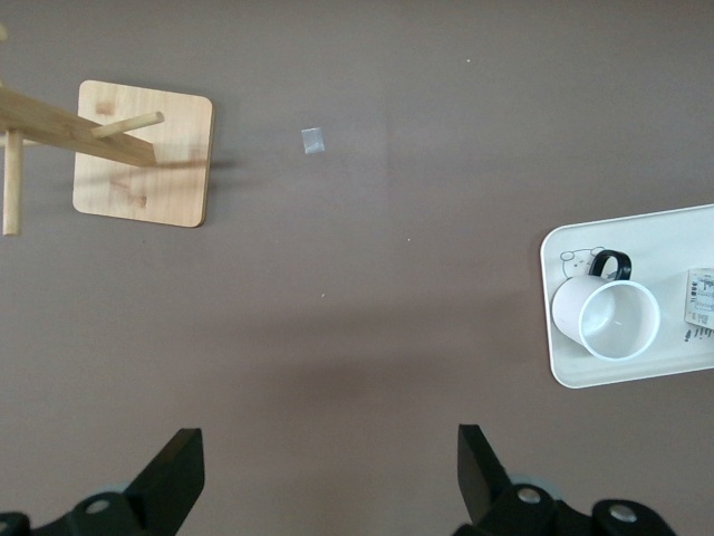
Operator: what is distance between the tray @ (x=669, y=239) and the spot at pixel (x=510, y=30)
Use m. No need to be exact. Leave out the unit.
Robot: 0.34
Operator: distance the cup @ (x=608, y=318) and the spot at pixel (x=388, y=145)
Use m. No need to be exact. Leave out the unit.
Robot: 0.37
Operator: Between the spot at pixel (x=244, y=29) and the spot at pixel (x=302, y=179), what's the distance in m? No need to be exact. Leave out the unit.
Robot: 0.20
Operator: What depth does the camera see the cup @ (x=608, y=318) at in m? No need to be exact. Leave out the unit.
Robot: 0.58
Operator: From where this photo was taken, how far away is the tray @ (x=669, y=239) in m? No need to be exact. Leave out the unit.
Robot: 0.57
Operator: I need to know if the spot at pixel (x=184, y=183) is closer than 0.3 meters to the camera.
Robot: nope
